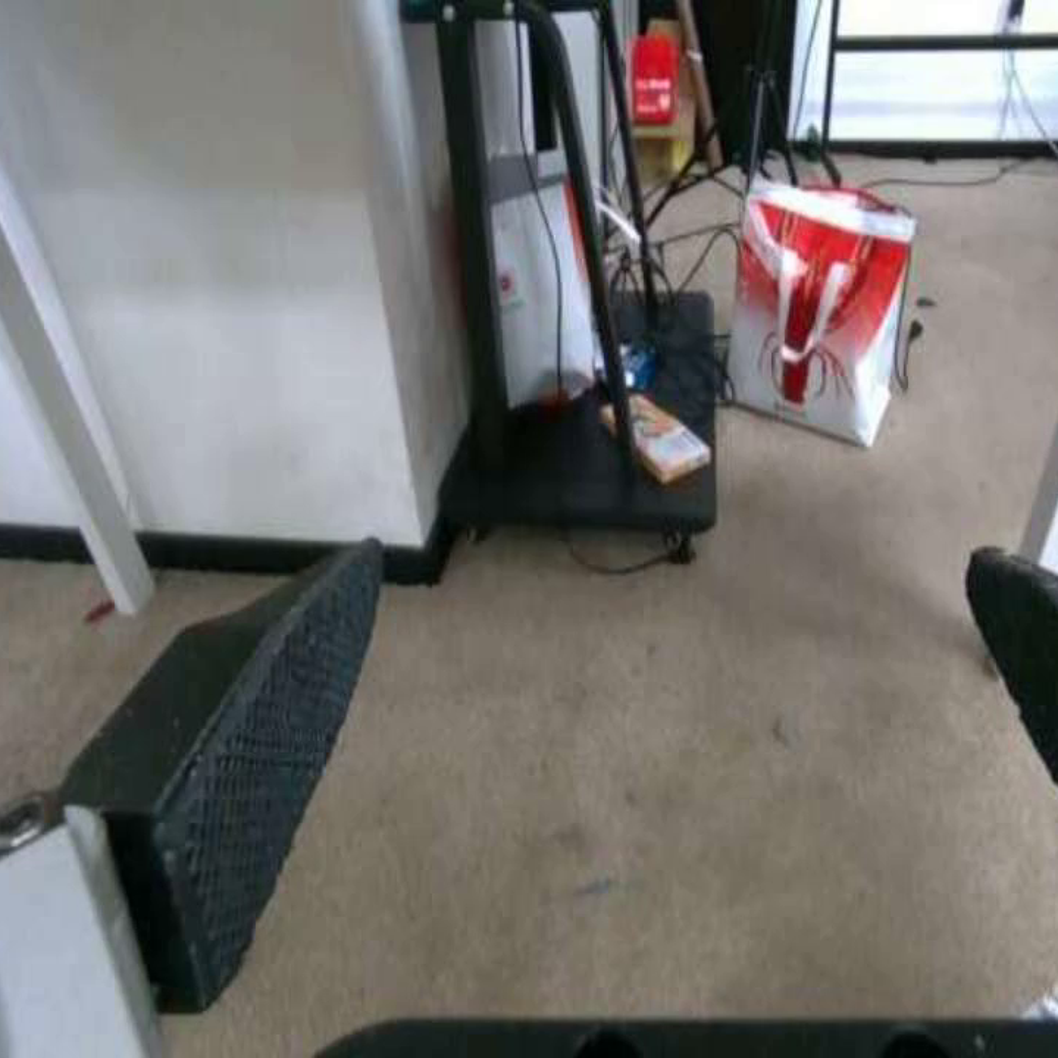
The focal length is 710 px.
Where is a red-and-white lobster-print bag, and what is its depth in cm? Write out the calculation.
Position in the image: (826, 252)
Edges: (737, 299), (898, 323)
Apparent size = √((898 - 737)² + (323 - 299)²) = 163 px
Real size ≈ 27.7 cm
Distance = focal length × real size / apparent size = 710 × 27.7 / 163 = 120.7 cm
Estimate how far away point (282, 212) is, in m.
0.830
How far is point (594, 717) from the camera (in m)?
0.874
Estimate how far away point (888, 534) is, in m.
1.105
